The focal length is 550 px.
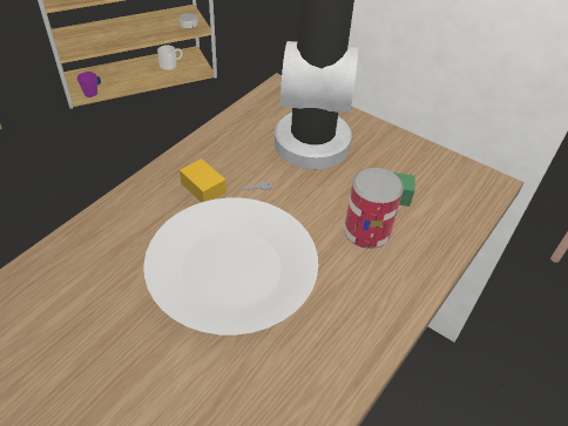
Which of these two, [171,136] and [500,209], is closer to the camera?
[500,209]

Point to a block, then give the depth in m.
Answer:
[203,181], 0.909 m

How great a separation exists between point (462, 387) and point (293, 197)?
0.982 metres

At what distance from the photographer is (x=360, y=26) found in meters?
1.257

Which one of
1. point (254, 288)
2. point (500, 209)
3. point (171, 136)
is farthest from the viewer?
point (171, 136)

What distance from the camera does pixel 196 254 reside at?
2.752ft

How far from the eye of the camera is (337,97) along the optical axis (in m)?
0.890

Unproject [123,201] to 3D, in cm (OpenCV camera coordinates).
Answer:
(-27.0, -2.0, 91.5)

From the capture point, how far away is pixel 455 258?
2.823 feet

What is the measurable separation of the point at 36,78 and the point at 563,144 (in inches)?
94.41

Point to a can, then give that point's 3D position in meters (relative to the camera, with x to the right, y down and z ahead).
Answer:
(372, 207), at (0.127, -0.008, 0.796)

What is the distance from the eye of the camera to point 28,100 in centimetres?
246.5

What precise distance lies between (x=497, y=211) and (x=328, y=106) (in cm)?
33.2

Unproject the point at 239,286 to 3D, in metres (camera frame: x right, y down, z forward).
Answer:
(-0.064, 0.108, 0.800)

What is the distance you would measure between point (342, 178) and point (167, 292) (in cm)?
37.8

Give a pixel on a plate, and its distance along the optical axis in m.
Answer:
[230,266], 0.825 m

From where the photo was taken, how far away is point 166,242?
835 millimetres

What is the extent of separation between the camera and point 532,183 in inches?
48.25

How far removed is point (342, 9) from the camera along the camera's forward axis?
82.5 centimetres

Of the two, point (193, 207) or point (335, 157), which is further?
point (335, 157)
